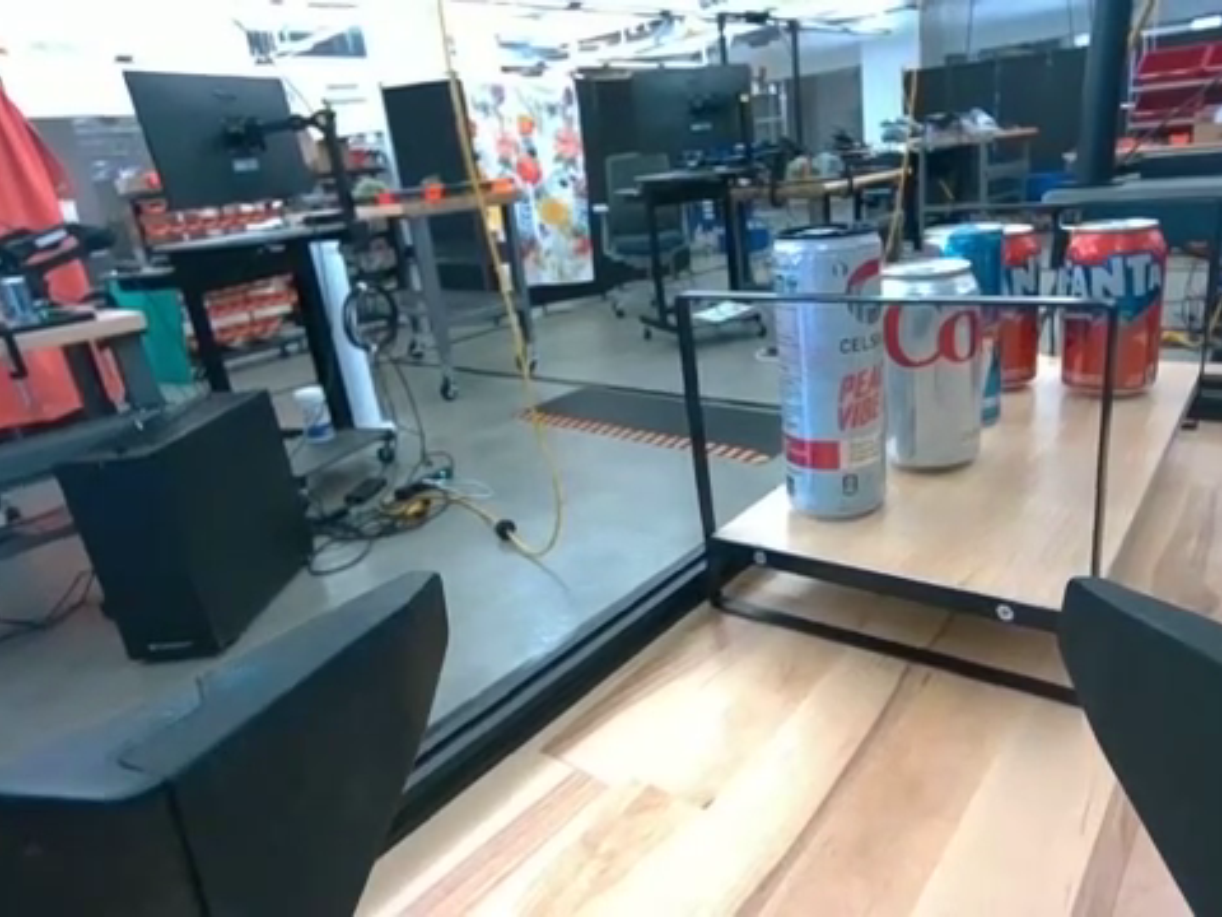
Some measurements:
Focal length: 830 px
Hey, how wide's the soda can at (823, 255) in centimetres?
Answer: Somewhere near 5.2 centimetres.
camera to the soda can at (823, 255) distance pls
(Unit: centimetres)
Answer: 41.3 centimetres.
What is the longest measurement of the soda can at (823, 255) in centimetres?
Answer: It's 15.5 centimetres long.
